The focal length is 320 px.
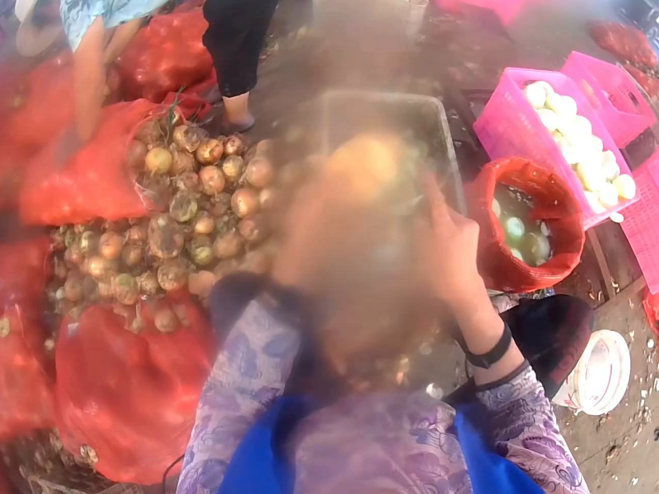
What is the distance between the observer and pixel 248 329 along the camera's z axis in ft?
1.26

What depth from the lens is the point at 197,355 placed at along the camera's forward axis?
677 mm

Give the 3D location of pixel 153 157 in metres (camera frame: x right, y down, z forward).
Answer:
(-0.495, -0.251, 0.759)

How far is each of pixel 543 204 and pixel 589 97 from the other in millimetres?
643

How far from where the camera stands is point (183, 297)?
2.419 ft

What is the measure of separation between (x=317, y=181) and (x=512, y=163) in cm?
51.4

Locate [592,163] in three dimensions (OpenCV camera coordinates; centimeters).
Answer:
(74.2, -24.2, 63.8)

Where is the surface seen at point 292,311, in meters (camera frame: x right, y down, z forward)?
(-0.050, 0.086, 0.412)

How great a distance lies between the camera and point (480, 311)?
14.16 inches

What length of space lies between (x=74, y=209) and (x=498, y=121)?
1328mm

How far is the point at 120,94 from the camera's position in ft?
3.06

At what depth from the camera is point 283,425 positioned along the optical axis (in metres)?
0.31

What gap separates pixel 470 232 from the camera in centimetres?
36.3

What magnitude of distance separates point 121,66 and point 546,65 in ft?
7.15

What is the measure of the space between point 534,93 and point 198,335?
1.15m

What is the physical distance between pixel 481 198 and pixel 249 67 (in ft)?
2.26

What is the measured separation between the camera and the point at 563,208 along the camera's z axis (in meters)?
0.64

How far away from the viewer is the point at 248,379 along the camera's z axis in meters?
0.36
